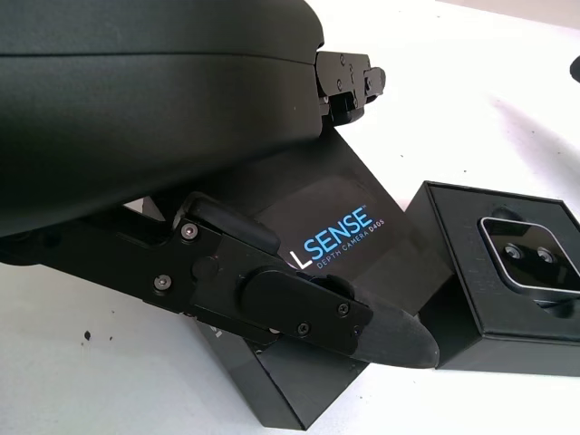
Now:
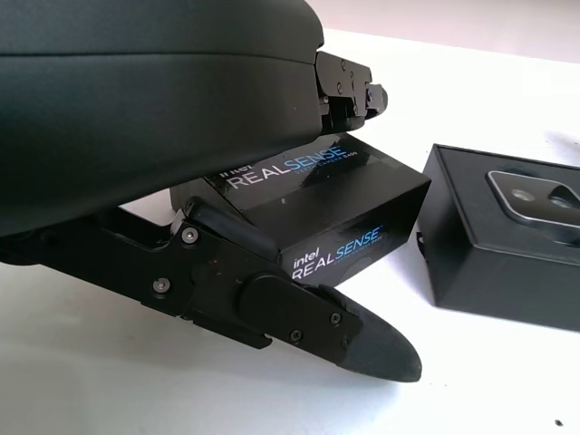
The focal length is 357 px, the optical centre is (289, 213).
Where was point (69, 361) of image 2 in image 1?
out of view
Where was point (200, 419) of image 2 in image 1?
out of view
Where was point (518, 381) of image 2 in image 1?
out of view
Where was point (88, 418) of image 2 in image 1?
out of view
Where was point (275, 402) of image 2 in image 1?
out of view
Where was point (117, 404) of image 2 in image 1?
out of view
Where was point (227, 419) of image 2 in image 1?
out of view
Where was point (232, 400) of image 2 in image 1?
out of view
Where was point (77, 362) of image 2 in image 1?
out of view
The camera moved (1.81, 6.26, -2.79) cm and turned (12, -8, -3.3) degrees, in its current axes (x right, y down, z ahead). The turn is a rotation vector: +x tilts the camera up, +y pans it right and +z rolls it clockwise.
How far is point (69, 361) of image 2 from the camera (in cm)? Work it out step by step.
Same point in image 1: out of view, so can't triangulate
Estimated depth ≈ 13.4 cm
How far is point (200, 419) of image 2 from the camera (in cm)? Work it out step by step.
Same point in image 1: out of view, so can't triangulate
Estimated depth ≈ 12.3 cm
